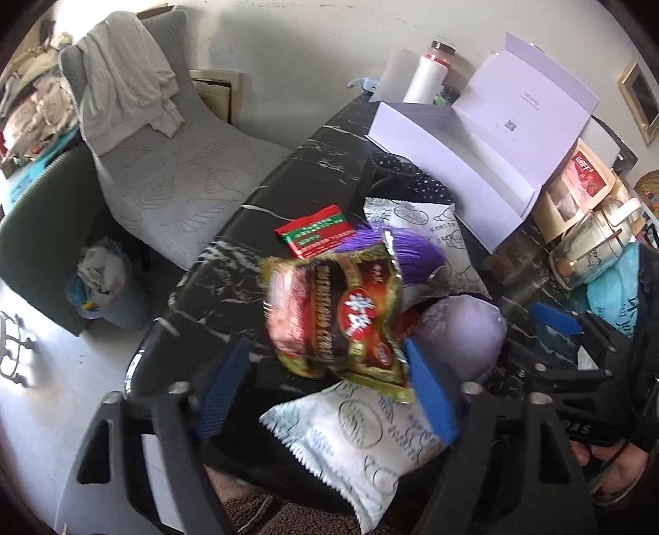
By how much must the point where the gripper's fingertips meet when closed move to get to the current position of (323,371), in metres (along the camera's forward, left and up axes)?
(0.017, 0.001, -0.031)

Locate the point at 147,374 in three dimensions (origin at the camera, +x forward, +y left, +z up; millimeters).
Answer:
(123, 117, -71)

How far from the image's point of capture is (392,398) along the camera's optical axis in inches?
4.39

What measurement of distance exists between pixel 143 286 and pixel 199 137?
647mm

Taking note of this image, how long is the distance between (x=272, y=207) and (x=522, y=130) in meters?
0.45

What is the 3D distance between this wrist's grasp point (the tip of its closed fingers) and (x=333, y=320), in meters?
0.02

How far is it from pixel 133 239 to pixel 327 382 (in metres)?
0.90

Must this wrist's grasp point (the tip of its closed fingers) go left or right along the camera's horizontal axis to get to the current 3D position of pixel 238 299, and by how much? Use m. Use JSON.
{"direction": "left", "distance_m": 0.060}

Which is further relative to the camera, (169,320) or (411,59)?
(411,59)

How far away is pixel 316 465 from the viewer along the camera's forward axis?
101 millimetres

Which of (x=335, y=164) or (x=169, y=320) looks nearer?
(x=169, y=320)

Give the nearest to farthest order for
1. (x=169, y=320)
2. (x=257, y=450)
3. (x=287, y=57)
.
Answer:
(x=257, y=450)
(x=169, y=320)
(x=287, y=57)

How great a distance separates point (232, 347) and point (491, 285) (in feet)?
0.81

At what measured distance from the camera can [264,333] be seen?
6.15 inches

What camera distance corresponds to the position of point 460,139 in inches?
15.51

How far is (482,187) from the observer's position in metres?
0.22

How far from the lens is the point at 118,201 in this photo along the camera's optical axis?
1.565 ft

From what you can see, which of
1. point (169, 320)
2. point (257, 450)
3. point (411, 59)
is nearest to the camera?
point (257, 450)

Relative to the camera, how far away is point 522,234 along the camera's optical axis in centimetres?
29.4

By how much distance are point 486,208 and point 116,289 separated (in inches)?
35.24

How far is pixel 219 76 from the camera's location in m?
0.65

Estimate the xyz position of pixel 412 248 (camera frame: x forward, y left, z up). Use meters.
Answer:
(0.157, -0.056, 0.011)

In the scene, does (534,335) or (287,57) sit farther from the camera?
(287,57)

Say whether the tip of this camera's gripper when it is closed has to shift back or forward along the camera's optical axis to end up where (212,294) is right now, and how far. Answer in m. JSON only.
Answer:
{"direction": "forward", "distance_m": 0.032}

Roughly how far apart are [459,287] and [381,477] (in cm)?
13.2

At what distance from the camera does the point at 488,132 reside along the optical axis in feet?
1.12

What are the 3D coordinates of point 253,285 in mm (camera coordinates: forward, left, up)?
(172, 51, -13)
